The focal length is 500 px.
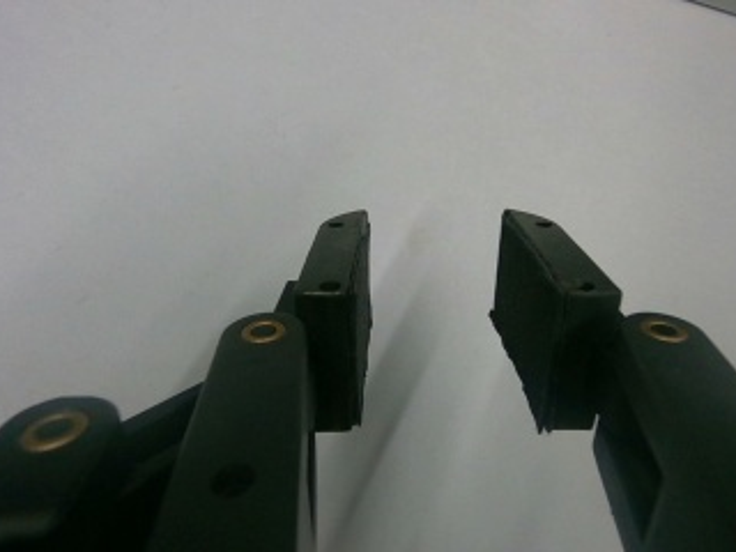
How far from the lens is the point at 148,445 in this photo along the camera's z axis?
6.9 cm

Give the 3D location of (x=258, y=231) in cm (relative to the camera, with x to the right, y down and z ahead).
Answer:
(-3.0, -1.2, 14.1)

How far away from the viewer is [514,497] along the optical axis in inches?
4.68

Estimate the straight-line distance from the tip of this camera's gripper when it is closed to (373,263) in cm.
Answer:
3.5

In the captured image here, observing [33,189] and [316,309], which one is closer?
[316,309]

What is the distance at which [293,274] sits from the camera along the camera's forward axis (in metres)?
0.136

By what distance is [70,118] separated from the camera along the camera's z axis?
0.485 ft

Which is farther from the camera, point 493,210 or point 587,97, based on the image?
point 587,97

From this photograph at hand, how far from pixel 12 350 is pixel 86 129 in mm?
65

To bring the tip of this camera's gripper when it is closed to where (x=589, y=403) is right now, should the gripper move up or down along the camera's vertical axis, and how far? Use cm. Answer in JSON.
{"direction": "down", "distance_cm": 1.9}

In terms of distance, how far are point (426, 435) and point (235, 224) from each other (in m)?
0.076

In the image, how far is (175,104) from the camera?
0.155 metres

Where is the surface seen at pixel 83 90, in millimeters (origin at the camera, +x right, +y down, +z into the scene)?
(-83, -55, 153)

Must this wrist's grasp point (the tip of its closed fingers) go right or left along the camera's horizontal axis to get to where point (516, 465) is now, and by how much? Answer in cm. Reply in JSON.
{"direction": "right", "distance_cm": 1.9}

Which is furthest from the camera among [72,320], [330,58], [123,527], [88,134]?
[330,58]

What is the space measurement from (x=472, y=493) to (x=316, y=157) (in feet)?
0.341

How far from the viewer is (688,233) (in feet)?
0.540

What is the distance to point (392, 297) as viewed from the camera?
0.137 meters

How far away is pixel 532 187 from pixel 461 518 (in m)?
0.104

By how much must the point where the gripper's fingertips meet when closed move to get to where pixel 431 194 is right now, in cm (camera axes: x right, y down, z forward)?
(0.2, -2.7, 4.4)

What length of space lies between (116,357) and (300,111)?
9.0 cm

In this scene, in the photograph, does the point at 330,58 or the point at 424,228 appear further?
the point at 330,58

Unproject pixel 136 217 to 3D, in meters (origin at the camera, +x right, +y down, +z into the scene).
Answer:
(-0.061, -0.016, 0.137)

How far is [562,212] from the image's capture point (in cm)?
16.0

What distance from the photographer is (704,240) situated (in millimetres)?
164

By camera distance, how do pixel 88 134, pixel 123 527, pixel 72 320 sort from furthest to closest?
pixel 88 134
pixel 72 320
pixel 123 527

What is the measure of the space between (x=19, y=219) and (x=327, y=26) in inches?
4.53
